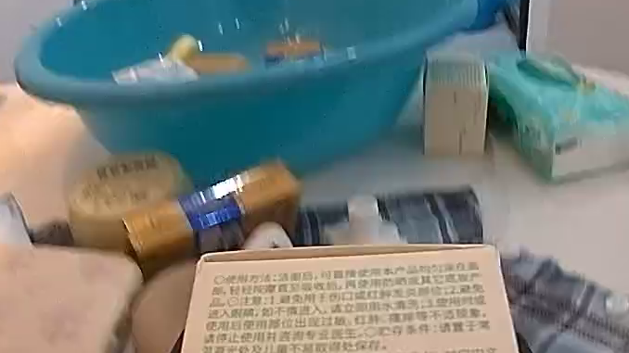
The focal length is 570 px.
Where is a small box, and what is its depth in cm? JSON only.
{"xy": [456, 105], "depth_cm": 36.3}
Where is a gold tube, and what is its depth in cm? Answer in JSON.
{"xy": [211, 215], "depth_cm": 24.9}
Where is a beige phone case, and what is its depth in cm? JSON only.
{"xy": [6, 308], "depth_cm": 20.9}
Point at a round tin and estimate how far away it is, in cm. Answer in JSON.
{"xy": [117, 180], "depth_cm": 28.9}
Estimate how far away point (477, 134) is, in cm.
37.3
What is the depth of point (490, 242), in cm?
30.8
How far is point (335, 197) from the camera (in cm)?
35.3
